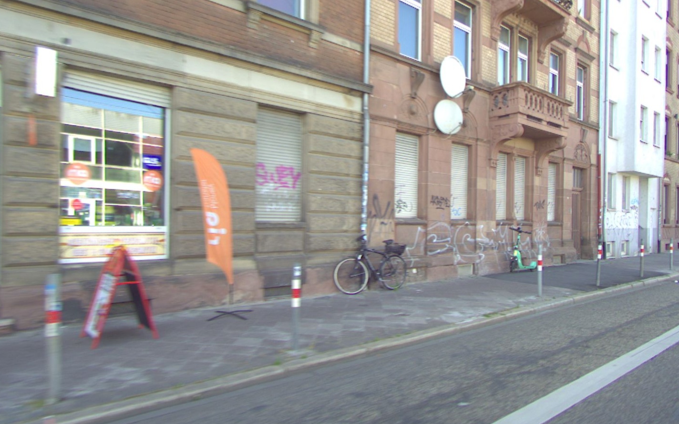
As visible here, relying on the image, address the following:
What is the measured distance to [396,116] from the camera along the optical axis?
33.9 feet

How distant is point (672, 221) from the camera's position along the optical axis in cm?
2401

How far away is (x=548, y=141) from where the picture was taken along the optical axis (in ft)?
48.0

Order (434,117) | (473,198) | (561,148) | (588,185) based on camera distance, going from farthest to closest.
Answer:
(588,185) → (561,148) → (473,198) → (434,117)

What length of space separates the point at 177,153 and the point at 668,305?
9129 mm

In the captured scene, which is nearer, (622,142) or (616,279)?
(616,279)

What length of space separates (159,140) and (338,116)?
11.6 ft

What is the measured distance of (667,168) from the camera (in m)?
21.5

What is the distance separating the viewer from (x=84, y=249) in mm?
6480

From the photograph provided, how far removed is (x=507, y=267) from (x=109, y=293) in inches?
411

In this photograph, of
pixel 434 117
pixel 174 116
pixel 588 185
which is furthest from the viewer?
pixel 588 185

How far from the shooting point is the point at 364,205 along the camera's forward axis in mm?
9469

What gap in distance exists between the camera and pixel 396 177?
10.9 metres

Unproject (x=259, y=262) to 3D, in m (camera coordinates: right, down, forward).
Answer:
(-1.36, 0.82, 8.03)

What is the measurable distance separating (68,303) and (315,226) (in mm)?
4263

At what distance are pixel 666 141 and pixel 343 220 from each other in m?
19.1

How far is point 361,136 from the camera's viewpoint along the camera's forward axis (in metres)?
9.64

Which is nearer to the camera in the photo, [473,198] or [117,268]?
[117,268]

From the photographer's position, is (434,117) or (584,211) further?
(584,211)

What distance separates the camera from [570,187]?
16.4 metres

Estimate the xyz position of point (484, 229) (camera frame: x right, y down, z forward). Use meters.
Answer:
(3.88, 0.46, 12.82)

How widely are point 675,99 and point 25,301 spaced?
28870mm

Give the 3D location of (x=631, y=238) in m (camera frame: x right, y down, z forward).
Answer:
(12.43, 1.11, 20.58)
